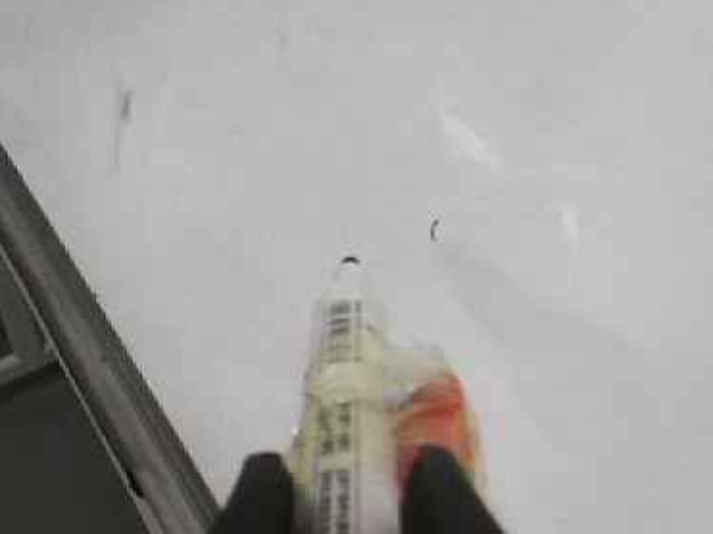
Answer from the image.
the spot at pixel <623, 177> camera range:
22.3 centimetres
estimated depth of the spot at pixel <160, 285>:
31.9 centimetres
the spot at pixel <362, 281> camera depth:
26.3 centimetres
camera-to-spot at pixel <431, 327> distance:
25.0 centimetres
the spot at pixel <423, 329> camera distance:
25.1 centimetres
the spot at pixel <483, 239> camera depth:
24.5 centimetres
depth to the spot at pixel <542, 248>:
23.3 centimetres
